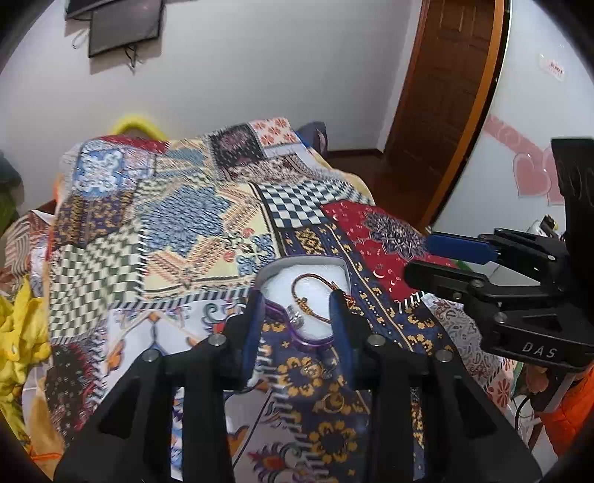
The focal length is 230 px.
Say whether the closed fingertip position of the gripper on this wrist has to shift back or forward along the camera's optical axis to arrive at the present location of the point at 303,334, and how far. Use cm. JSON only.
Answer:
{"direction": "forward", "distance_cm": 5.6}

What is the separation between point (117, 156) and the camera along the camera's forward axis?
385 mm

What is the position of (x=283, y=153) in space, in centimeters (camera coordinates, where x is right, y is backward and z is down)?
(-4.3, -63.1, -25.1)

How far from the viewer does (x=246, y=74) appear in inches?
41.56

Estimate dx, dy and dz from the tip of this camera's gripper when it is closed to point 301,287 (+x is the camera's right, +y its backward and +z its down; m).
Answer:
(0.004, -0.100, 0.014)

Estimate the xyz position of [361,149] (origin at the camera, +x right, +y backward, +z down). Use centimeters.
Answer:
(60.8, -201.0, -85.9)

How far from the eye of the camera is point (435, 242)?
0.152m

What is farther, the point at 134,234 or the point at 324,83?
the point at 324,83

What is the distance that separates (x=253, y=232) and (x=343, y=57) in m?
1.638

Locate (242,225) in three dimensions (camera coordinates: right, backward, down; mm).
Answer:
(-72, -289, -19)

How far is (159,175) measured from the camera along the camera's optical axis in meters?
0.432

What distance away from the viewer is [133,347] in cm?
14.6

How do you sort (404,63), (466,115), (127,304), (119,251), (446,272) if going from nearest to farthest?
1. (446,272)
2. (127,304)
3. (119,251)
4. (466,115)
5. (404,63)

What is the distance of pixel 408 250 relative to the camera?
0.300m

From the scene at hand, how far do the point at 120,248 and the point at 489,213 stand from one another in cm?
129.0

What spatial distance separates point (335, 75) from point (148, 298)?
5.643 ft

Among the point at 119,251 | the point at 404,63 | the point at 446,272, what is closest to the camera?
the point at 446,272

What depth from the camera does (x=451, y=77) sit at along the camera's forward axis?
1105 mm

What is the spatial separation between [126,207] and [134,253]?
0.173 meters

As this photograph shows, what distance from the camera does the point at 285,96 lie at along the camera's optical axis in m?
1.281

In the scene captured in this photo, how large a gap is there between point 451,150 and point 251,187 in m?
1.723

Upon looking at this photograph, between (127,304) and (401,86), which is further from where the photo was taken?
(401,86)

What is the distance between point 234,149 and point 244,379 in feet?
2.145

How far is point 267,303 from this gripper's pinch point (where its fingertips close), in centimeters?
8.4

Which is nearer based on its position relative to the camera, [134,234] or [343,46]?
[134,234]

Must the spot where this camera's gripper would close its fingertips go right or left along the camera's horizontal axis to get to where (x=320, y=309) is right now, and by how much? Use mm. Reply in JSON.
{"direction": "right", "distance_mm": 22}

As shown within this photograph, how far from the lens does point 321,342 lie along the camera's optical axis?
0.182 metres
